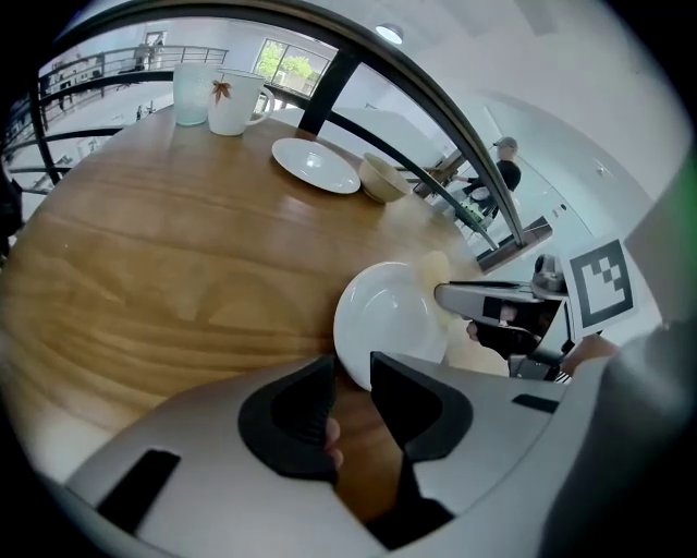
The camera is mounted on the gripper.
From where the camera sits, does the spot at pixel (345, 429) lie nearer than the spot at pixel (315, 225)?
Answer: Yes.
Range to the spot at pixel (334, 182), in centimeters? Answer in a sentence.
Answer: The camera is separated from the spot at pixel (334, 182) by 23.2 centimetres.
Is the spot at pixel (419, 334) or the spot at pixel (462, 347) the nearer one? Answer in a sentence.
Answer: Of the spot at pixel (419, 334) and the spot at pixel (462, 347), the lower depth value goes to the spot at pixel (419, 334).
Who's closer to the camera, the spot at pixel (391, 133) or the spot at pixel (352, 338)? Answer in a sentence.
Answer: Comparing how far the spot at pixel (391, 133) and the spot at pixel (352, 338) are from the camera, the nearer is the spot at pixel (352, 338).
